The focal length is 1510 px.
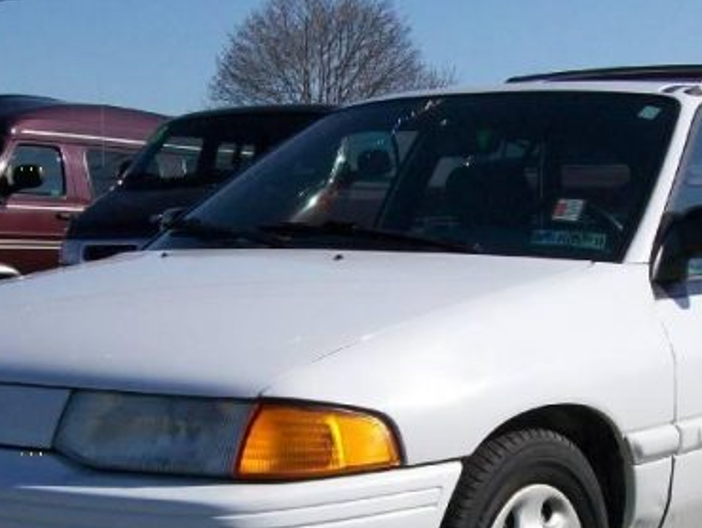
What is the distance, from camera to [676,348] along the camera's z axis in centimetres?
388

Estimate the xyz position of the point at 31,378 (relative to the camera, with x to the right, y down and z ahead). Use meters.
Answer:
(-0.68, 0.24, 3.22)

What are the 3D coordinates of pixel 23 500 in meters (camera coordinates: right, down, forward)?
(-0.65, 0.47, 3.03)

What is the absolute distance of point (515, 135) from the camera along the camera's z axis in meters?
4.37

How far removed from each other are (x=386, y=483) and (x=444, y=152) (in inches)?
63.9

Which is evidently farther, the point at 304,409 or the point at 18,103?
the point at 18,103

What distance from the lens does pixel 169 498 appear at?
2.92m

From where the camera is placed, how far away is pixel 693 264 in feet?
13.5

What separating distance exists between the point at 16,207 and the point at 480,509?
9097 millimetres

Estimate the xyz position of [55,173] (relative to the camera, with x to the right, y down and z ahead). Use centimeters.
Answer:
(-237, -72, 1231)

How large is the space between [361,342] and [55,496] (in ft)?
2.29

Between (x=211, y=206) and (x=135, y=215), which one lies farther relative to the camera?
(x=135, y=215)

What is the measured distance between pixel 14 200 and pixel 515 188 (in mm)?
8245

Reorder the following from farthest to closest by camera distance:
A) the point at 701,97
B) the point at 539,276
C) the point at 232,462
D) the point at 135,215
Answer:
1. the point at 135,215
2. the point at 701,97
3. the point at 539,276
4. the point at 232,462

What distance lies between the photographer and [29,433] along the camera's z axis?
3.16m

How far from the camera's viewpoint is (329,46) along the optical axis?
135 ft

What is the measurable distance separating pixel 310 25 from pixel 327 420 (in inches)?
1521

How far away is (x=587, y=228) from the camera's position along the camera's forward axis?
403 centimetres

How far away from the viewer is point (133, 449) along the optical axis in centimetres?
305

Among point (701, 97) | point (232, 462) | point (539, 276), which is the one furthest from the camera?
point (701, 97)

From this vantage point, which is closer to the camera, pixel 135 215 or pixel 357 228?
pixel 357 228

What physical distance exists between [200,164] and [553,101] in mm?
7097

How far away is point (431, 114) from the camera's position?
4664 mm
